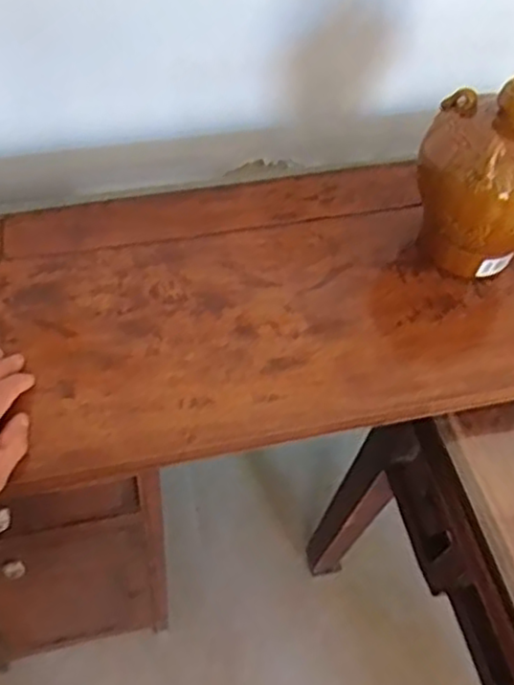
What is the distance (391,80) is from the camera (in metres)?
0.885

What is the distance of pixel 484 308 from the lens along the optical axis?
2.402 ft

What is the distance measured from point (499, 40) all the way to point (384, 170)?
0.810ft

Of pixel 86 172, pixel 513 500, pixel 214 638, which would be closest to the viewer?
pixel 513 500

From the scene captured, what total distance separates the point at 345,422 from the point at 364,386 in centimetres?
3.9

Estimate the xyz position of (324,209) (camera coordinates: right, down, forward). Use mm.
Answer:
(77, -157, 791)

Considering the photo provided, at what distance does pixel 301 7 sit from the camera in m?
0.784

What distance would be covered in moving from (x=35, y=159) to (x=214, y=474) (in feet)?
2.792

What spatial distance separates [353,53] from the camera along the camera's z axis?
0.842m

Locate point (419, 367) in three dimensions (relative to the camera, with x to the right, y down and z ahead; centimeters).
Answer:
(15.3, 1.9, 68.2)

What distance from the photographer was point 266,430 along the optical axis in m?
0.642

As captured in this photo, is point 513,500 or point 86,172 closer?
point 513,500

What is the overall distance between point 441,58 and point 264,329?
467mm

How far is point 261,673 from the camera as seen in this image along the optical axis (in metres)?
1.402

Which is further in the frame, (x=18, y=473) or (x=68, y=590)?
(x=68, y=590)

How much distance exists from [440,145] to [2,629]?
0.912m

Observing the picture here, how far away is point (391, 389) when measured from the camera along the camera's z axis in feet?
2.203

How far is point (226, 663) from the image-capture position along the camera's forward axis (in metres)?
1.394

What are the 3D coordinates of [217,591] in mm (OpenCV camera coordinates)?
(-81, 473, 1438)

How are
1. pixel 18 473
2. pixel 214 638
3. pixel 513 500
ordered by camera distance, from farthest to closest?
pixel 214 638
pixel 513 500
pixel 18 473

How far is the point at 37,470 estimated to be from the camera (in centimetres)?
59.7

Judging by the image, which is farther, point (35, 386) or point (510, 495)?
point (510, 495)

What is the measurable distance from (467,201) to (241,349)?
251mm
